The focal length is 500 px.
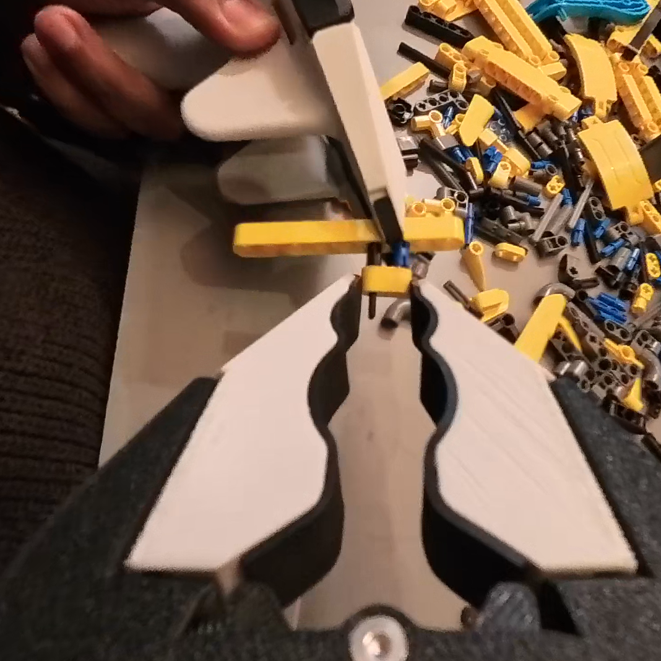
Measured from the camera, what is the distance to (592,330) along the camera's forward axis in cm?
22.9

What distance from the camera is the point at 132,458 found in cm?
8.3

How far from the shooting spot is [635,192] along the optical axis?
25.7cm

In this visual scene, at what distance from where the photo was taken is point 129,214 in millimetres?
232

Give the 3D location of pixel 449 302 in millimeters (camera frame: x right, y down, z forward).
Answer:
(29, -6, 117)

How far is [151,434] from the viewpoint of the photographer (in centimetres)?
8.7

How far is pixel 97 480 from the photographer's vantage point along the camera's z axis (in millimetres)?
80

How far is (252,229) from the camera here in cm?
15.7

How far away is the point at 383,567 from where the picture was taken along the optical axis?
18.2 centimetres

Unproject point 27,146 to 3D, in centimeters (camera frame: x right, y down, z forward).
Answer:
(-11.5, -7.1, 21.2)

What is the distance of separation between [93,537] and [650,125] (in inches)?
13.73

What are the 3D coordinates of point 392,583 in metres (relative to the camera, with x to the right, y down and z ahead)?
(0.024, 0.093, 0.180)

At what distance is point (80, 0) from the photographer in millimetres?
182
